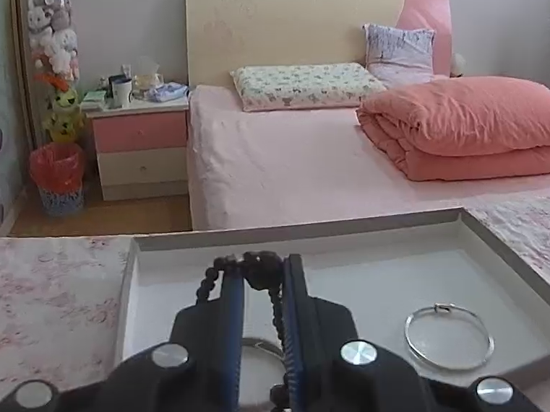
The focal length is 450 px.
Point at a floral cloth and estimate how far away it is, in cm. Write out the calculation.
Pixel: (262, 86)
Edges: (237, 89), (383, 83)
Size in the image = sqrt((383 - 237)^2 + (89 - 83)^2) = 146 px
Real size ≈ 65.9 cm
Distance from the camera = focal length * real size / size in the image = 450 * 65.9 / 146 = 203.1 cm
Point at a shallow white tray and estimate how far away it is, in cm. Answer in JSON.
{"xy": [387, 268], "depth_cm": 38.2}
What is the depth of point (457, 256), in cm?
39.5
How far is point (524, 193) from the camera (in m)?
1.163
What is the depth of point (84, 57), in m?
2.105
